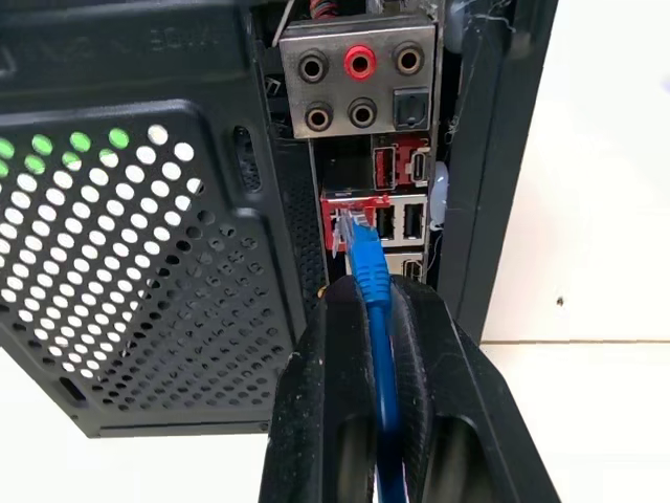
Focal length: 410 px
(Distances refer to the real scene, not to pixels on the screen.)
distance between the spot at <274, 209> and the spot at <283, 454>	82 millimetres
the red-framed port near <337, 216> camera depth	130 millimetres
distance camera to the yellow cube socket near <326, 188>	not found
